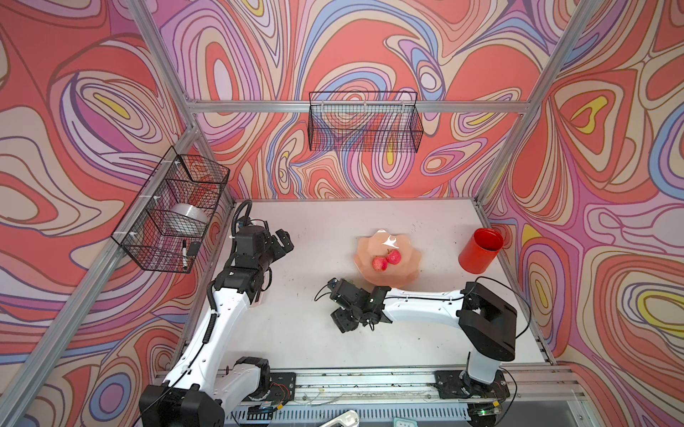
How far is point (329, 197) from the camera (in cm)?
127.3
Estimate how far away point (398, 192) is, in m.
1.251
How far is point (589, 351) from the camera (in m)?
0.722
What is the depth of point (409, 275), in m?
0.956
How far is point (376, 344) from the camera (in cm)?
83.4
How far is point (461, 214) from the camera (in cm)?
120.5
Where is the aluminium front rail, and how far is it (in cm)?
(537, 384), 77.3 cm
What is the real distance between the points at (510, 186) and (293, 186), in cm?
92.7
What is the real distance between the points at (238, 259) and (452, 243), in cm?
85.0
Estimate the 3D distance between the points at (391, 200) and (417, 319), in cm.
78.3
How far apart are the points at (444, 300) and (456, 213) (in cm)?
78.9
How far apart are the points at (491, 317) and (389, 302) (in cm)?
20.0
